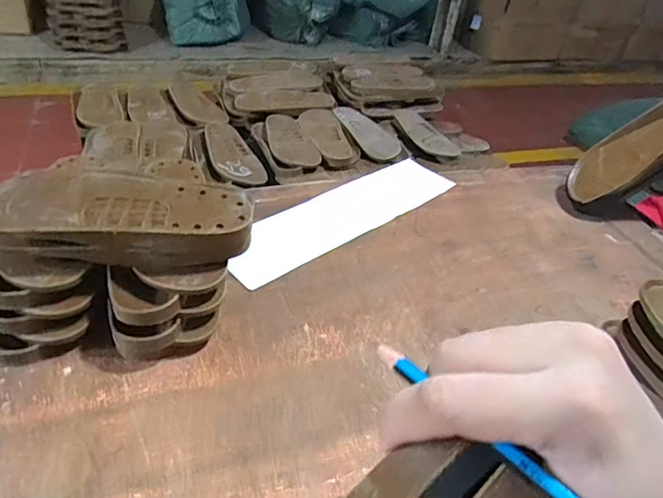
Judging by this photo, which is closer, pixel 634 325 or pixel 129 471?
pixel 129 471

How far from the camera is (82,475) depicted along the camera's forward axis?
0.39m

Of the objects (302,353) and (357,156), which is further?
(357,156)

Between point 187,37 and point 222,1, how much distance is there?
24.8 cm

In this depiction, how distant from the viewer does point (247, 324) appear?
1.697ft

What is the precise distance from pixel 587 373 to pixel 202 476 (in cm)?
33.4

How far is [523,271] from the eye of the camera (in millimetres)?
632

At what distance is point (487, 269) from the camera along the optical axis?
0.63m

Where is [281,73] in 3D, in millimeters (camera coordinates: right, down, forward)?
(-139, -487, 1357)

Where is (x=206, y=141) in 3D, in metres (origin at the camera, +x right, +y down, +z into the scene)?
(-0.272, -0.233, 1.060)

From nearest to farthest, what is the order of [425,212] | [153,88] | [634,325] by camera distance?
[634,325] → [425,212] → [153,88]

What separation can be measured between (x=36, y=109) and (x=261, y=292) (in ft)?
6.58

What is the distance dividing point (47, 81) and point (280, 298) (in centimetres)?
221.1

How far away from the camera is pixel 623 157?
0.72 meters

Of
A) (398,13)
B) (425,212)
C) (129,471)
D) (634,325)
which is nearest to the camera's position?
(129,471)

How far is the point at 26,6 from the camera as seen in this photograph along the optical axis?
2.33 meters

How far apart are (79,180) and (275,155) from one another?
0.59 metres

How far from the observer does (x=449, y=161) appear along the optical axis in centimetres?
117.4

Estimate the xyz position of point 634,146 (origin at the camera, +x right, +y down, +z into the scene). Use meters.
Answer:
(0.446, -0.152, 0.720)

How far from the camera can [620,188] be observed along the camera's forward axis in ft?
2.33

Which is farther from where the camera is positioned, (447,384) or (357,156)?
(357,156)

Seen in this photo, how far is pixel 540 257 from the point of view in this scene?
66.3 centimetres

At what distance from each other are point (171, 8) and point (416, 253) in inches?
89.42
